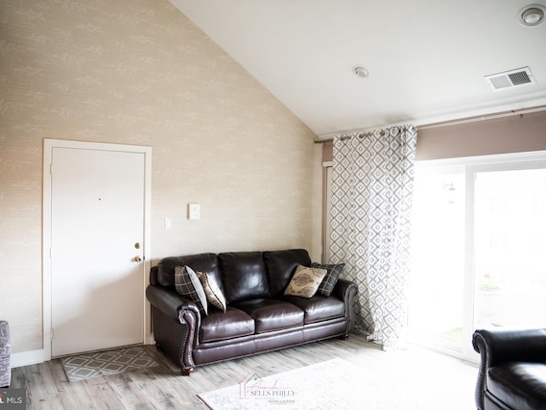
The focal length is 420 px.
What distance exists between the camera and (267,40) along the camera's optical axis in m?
4.30

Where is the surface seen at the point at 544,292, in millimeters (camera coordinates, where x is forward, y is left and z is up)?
(3593, -2296, -738)

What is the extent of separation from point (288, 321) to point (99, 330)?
1869 millimetres

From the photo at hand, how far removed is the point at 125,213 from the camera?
422cm

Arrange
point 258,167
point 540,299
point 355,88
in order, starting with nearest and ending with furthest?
1. point 540,299
2. point 355,88
3. point 258,167

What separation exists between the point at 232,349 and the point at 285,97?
3.03 metres

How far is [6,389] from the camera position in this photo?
2.92 metres

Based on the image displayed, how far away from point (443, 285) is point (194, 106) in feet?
10.8

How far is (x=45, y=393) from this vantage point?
3.18m

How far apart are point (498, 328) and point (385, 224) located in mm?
1841

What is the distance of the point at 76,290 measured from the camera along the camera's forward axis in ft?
13.1

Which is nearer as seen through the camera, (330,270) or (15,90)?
(15,90)

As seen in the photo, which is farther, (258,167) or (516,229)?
(258,167)

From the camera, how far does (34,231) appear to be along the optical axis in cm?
376

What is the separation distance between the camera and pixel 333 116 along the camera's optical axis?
5086 millimetres

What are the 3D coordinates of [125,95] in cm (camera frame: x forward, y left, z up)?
(420, 148, 110)

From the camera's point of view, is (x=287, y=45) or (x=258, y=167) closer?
(x=287, y=45)

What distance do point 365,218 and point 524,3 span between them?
2.59m

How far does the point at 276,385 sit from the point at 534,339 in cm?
191

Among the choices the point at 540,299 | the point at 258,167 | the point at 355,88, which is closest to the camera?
the point at 540,299

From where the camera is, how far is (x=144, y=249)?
4340mm

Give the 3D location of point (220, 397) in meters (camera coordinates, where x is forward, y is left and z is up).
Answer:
(3.17, 0.40, -1.46)

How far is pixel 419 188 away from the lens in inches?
181
